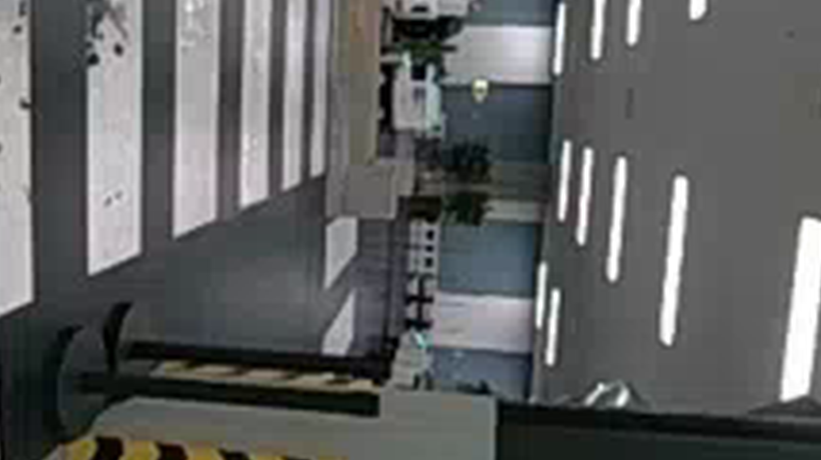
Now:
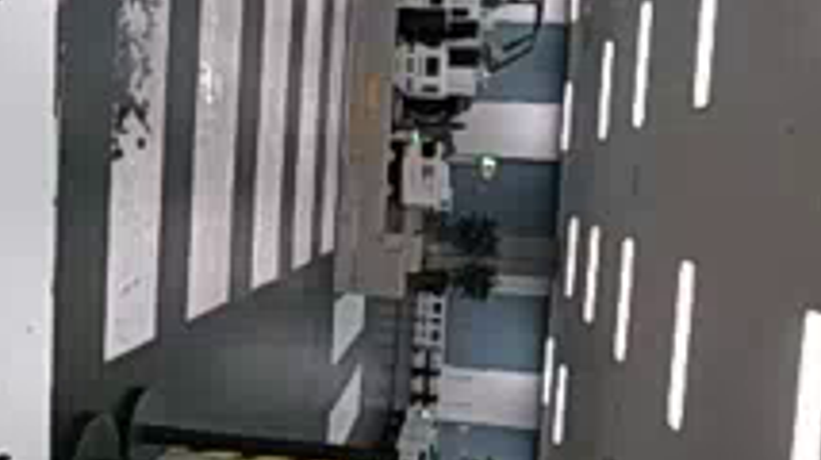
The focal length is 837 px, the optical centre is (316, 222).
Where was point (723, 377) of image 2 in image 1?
[716, 290]
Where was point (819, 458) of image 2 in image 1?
[811, 364]
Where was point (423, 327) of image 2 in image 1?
[417, 255]
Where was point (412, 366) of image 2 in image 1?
[405, 293]
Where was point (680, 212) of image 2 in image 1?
[676, 127]
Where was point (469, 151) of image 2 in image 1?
[462, 75]
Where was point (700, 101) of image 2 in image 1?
[697, 12]
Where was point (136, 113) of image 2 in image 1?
[111, 17]
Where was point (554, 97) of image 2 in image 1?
[546, 20]
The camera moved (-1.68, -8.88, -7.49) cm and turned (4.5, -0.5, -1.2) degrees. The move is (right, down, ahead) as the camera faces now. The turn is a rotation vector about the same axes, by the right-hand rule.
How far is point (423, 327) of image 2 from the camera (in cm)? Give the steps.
Same point in image 1: (417, 255)
Lens distortion: small
Without the rotation = (417, 255) rotated by (-4.5, 0.5, 1.2) degrees = (424, 323)
Shift in y = 323 - 327 = -4 px, too small to triangulate
Estimated depth ≈ 1150.3 cm
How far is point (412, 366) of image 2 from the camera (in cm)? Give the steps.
Same point in image 1: (405, 293)
Lens distortion: small
Without the rotation = (405, 293) rotated by (-4.5, 0.5, 1.2) degrees = (411, 362)
Shift in y = 362 - 366 = -4 px, too small to triangulate
Estimated depth ≈ 1152.8 cm
